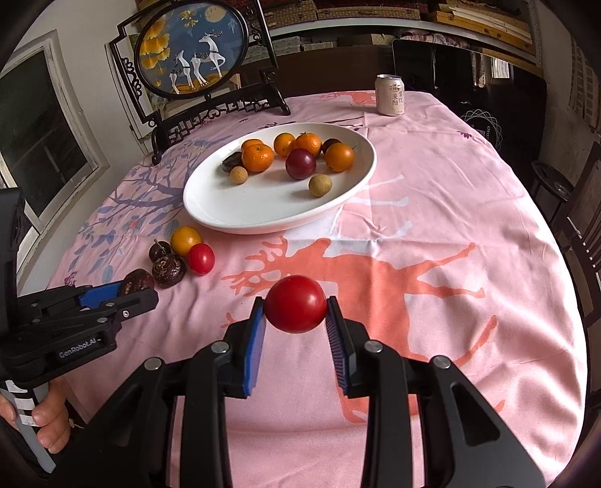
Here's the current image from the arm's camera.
The spot at pixel [208, 114] lies at roughly 21 inches from the camera.
The spot at pixel [168, 190] lies at roughly 15 inches from the camera.
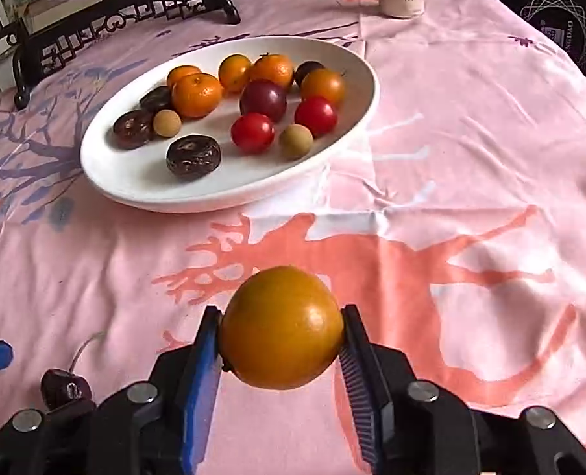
The spot at pixel [450, 207] lies at roughly 9 inches from the camera.
The spot at pixel [487, 249] lies at roughly 8 inches from the camera.
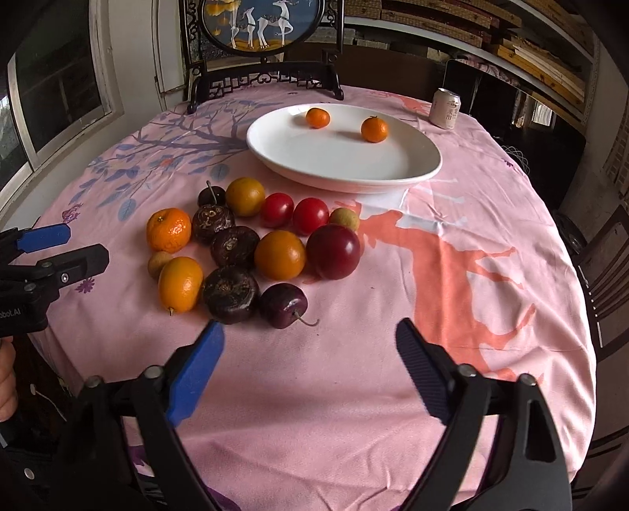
The spot at pixel [316, 363] lies at roughly 6 inches from the camera.
The spot at pixel [300, 172] lies at roughly 8 inches from the camera.
